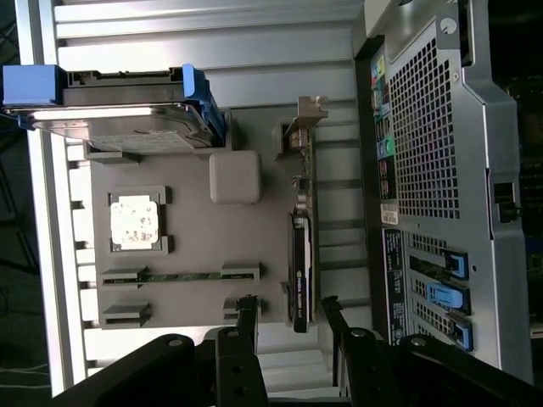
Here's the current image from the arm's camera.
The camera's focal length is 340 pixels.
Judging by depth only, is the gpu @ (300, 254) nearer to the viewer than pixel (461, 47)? nope
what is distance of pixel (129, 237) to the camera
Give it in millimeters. roughly 309 millimeters
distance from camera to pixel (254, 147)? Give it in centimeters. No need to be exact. roughly 33 centimeters
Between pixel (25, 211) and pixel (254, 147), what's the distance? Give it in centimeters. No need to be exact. roughly 115 centimeters
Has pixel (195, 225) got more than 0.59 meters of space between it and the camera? nope
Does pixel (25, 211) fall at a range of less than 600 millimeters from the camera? nope
